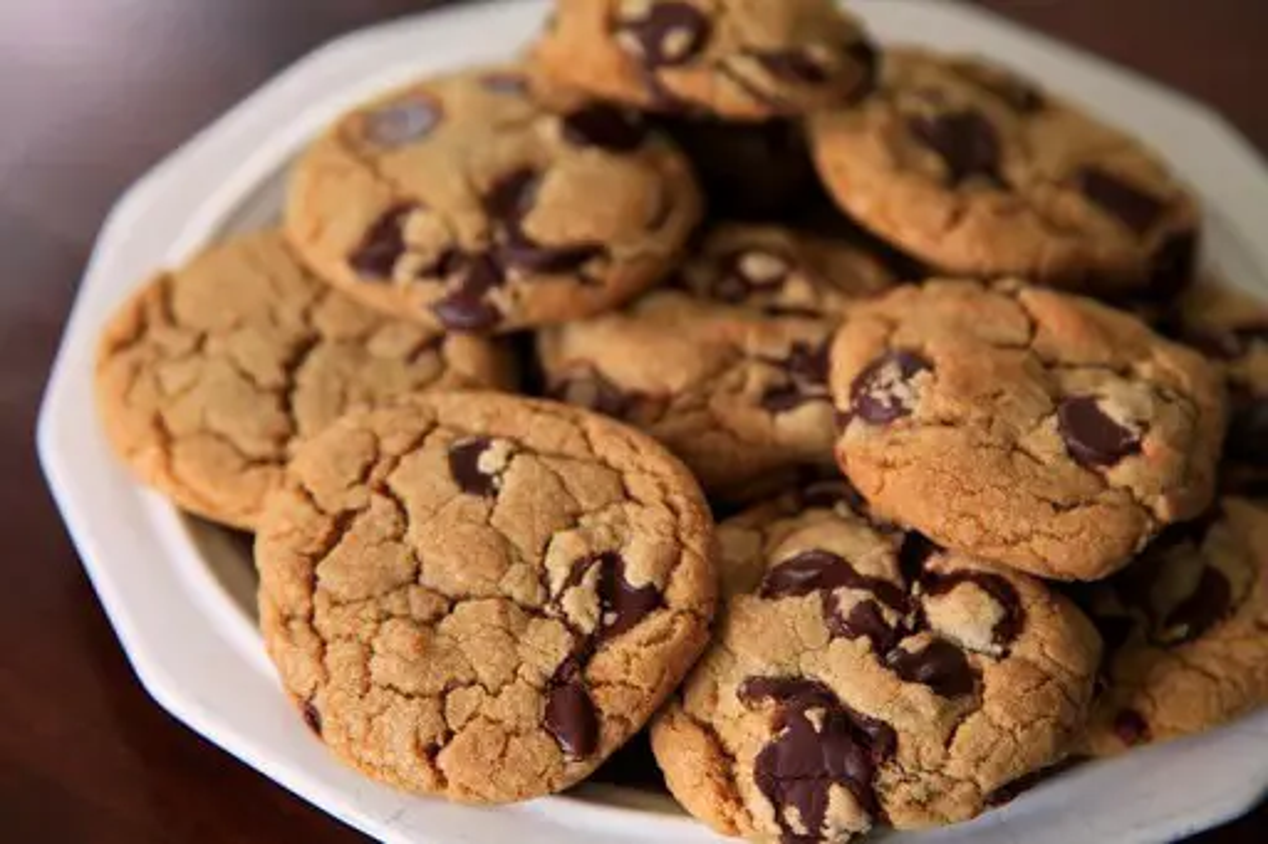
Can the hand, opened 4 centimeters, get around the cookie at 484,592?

Nope

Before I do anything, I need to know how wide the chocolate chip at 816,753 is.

roughly 2.3 centimeters

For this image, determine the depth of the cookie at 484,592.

I'd say 40.2 centimeters.

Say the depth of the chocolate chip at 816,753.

Around 38.7 centimeters.

